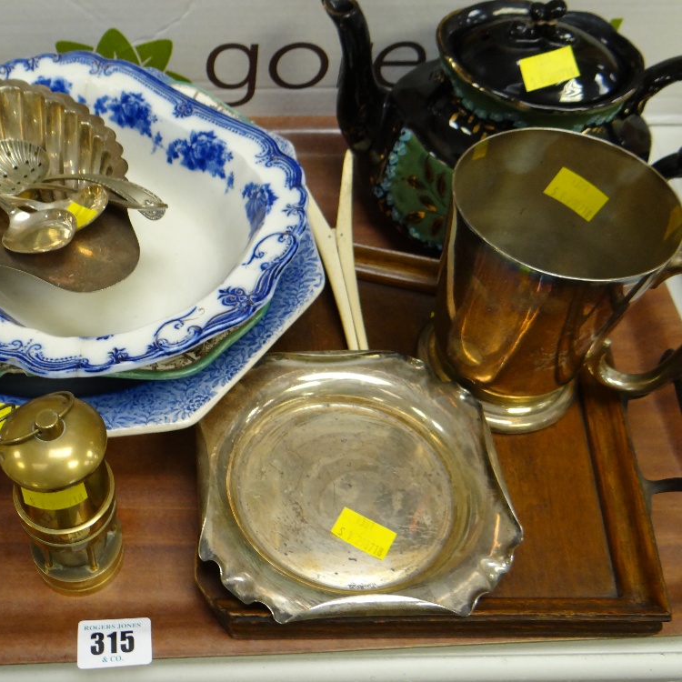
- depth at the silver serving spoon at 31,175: 710 mm
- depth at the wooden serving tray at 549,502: 635 mm
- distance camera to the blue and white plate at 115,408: 602 mm
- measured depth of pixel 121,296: 675 mm
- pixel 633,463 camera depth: 641 mm
